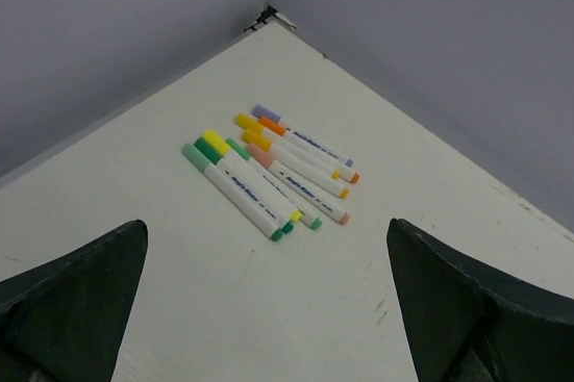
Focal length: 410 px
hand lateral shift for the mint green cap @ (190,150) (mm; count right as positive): -89
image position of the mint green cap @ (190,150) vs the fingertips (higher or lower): higher
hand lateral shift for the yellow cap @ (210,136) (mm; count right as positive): -72
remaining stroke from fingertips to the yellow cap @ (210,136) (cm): 20.1
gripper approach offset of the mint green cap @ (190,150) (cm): 18.2
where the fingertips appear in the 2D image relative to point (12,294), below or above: above
